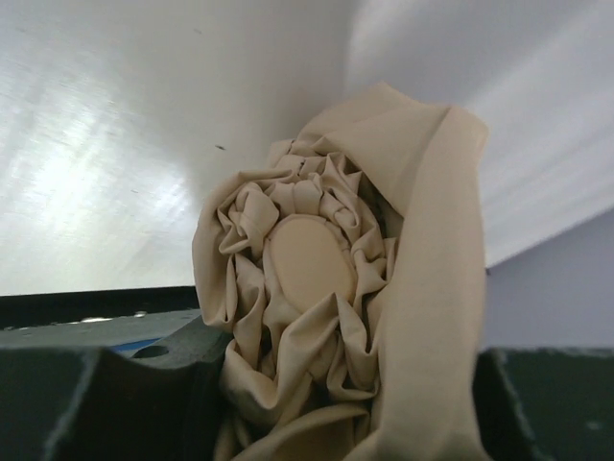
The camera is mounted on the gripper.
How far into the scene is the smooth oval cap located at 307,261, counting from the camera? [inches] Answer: That's 3.2 in.
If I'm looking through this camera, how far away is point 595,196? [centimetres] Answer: Point 595,196 sits about 45.5 cm away.
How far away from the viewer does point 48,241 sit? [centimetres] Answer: 14.0 cm.
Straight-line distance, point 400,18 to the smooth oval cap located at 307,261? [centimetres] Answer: Estimated: 7.7 cm.
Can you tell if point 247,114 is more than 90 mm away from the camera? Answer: yes
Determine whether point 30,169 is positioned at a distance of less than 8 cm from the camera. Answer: no
